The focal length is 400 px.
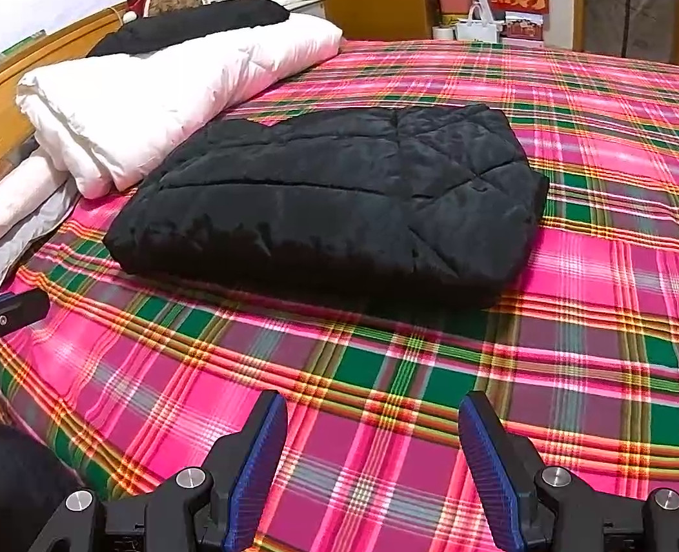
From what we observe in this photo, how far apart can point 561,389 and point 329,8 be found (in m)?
2.606

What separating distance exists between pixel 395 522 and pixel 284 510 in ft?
0.267

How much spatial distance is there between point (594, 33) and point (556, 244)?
2914 millimetres

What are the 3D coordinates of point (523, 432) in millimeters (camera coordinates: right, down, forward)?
(136, 116, 256)

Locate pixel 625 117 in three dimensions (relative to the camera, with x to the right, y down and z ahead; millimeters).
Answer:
(555, -328, 588)

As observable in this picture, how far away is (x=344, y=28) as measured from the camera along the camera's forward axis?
2202 mm

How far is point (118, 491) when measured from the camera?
27.0 centimetres

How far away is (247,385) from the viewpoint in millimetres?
337

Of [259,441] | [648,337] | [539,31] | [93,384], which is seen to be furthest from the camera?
[539,31]

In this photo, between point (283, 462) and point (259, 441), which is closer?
point (259, 441)

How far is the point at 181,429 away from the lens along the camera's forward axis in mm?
316

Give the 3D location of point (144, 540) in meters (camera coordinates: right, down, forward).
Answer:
(-0.040, 0.051, 0.059)

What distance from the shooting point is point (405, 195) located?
335 millimetres

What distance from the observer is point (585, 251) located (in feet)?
1.215

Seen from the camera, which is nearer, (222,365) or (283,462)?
(283,462)

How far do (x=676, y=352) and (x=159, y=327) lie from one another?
1.739 ft

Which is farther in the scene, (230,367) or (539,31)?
(539,31)

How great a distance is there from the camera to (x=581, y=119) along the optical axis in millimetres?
597

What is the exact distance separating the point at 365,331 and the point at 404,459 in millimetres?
126

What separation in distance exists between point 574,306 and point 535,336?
0.057 metres

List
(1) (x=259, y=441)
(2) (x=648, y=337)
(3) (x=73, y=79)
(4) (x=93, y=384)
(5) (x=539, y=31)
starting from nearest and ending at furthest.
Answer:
(1) (x=259, y=441) → (2) (x=648, y=337) → (4) (x=93, y=384) → (3) (x=73, y=79) → (5) (x=539, y=31)

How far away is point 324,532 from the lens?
0.236 metres

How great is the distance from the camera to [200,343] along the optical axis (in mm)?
385
